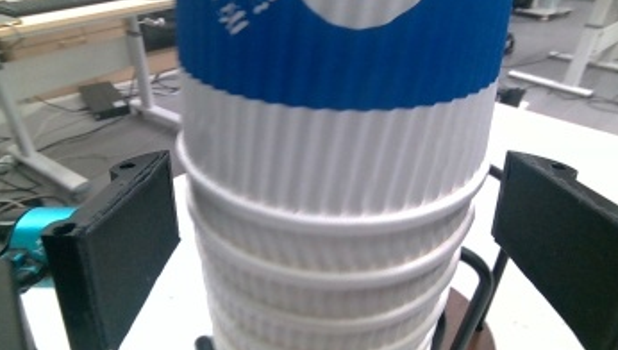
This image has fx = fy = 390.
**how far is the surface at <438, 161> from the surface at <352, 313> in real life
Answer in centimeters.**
3.9 centimeters

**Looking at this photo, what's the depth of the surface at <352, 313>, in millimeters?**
88 millimeters

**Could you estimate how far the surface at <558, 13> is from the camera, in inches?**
164.8 inches

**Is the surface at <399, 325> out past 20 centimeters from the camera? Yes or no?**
no

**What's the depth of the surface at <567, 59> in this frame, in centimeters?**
293.4 centimeters

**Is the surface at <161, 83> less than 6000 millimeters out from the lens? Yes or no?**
yes

